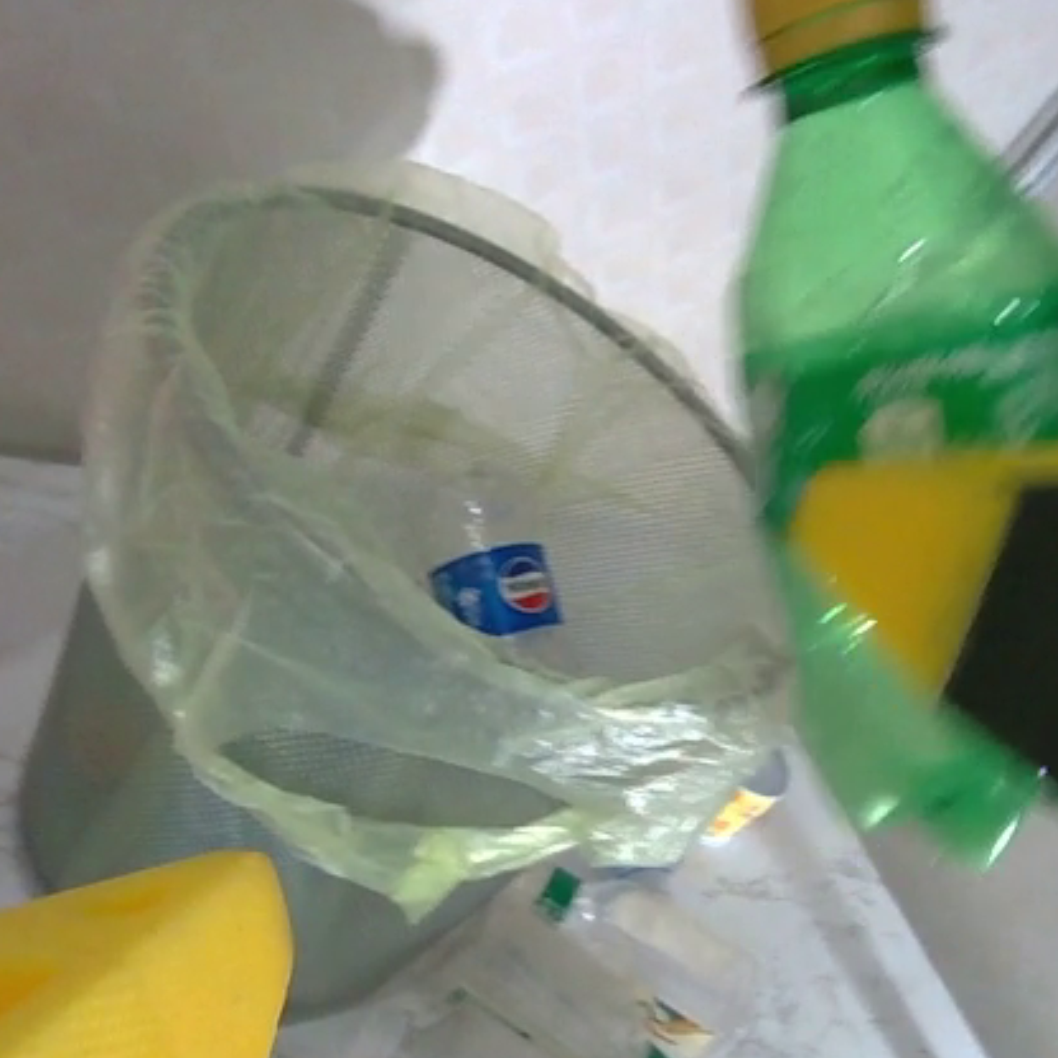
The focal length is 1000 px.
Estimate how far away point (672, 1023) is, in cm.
52.4
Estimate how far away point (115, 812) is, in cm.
35.9
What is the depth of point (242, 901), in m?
0.086
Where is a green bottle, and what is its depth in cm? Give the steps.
Position in the image: (909, 316)
Edge pixels: (747, 262), (1041, 213)
Size in the image = √((1041 − 747)² + (262 − 213)²) = 298 px
Actual size ≈ 4.9 cm
Depth = focal length × actual size / size in the image = 1000 × 4.9 / 298 = 16.4 cm
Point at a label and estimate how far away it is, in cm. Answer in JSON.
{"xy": [1016, 385], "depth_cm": 15.8}
